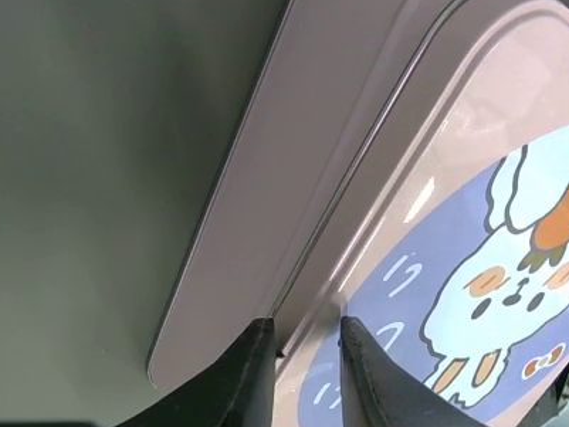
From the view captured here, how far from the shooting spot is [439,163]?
13.3 centimetres

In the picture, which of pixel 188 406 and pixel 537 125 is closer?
pixel 188 406

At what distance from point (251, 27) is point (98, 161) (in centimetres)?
5.7

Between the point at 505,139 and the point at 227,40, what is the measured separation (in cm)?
8.0

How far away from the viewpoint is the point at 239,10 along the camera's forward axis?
15.6 centimetres

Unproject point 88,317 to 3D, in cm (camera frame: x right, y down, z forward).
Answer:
(-6.5, 3.4, 18.3)

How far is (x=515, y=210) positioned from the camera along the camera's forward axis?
162 millimetres

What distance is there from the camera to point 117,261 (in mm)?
178

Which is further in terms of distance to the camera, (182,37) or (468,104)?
(182,37)

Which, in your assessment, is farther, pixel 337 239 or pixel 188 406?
pixel 337 239

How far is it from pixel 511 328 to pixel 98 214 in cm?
15.5

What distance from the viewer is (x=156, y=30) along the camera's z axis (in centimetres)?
14.7

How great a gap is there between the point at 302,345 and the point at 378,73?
7.1cm

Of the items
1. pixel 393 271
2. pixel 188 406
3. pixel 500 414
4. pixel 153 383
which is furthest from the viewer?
pixel 500 414

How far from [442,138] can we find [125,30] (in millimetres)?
82

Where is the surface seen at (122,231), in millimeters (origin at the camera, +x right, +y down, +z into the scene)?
(-50, 6, 173)

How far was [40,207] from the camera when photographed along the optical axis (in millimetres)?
155

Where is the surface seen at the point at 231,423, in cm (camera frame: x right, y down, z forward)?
(-0.8, 3.0, 7.8)

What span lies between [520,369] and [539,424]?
37.2 centimetres

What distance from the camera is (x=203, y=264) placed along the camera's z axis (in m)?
0.18

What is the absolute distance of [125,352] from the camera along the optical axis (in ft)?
0.66

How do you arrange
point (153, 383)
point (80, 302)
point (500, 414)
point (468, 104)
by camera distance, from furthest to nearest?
point (500, 414)
point (153, 383)
point (80, 302)
point (468, 104)

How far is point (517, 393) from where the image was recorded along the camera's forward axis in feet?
0.81
